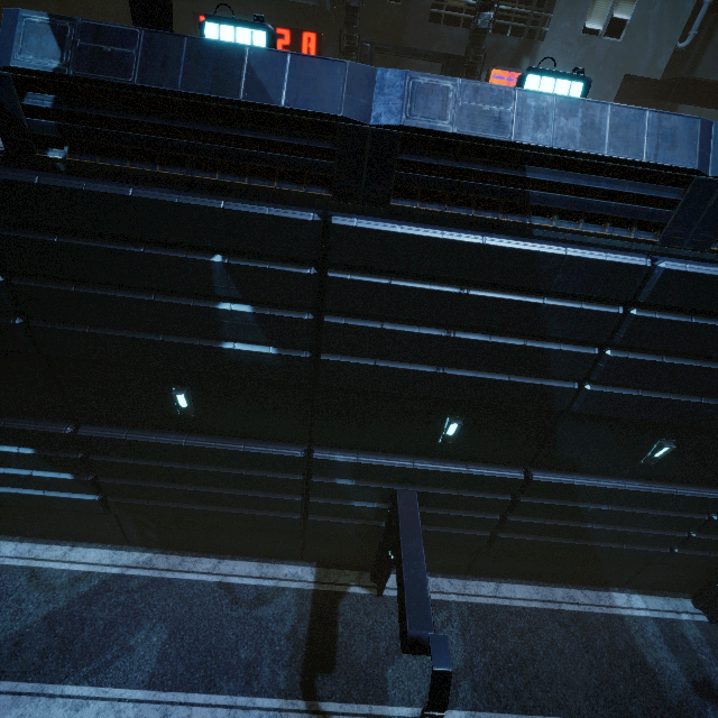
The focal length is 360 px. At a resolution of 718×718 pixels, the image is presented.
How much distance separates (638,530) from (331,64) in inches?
571

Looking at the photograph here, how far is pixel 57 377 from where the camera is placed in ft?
27.6

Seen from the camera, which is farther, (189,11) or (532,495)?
(189,11)

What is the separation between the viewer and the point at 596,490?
9.98 m

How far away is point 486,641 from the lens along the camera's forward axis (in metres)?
11.6

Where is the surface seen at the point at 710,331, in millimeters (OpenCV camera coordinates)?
(6988, -546, 7133)

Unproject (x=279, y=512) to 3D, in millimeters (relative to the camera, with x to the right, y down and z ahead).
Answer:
(-2427, 4699, 11016)

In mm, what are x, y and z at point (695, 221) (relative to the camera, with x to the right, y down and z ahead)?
(5989, -2449, 6398)

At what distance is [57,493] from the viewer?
35.0ft

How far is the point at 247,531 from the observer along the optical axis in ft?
38.9

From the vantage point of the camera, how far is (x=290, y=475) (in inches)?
393

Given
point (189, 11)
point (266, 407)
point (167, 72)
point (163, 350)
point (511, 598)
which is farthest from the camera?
point (189, 11)

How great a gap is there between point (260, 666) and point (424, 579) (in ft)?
20.4

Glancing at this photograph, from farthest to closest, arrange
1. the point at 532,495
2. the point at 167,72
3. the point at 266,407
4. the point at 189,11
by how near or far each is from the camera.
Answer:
the point at 189,11 > the point at 532,495 > the point at 266,407 > the point at 167,72

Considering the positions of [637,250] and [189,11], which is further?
[189,11]

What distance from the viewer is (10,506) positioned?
11359mm

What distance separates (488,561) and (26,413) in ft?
47.9

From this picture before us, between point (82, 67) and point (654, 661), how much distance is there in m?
20.9

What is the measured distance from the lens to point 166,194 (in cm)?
600

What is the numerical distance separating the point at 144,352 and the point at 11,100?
14.8ft

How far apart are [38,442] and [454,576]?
13.7 meters

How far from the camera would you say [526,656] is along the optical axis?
11.4 m

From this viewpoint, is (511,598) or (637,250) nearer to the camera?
(637,250)
